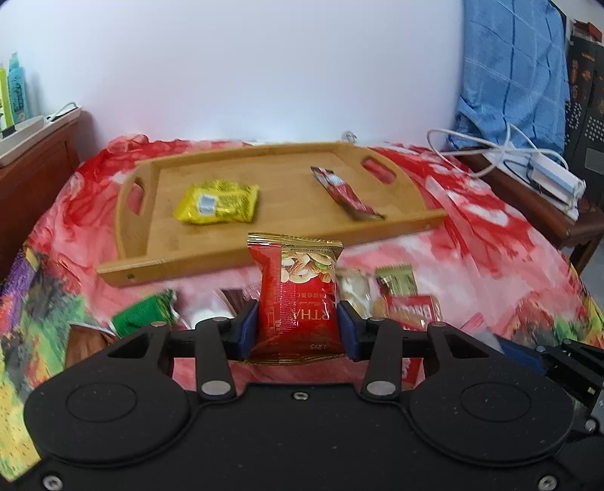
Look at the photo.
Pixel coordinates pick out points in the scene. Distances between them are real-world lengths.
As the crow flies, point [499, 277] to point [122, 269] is 38.7 cm.
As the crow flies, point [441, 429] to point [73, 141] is 69.1 cm.
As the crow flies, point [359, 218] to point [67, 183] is 53.6 cm.
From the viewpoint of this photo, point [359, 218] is 30.3 cm away.
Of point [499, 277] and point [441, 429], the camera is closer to point [441, 429].
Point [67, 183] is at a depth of 40.1 cm.
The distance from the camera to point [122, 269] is 20.4 cm.
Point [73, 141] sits 43.0 cm from the camera.
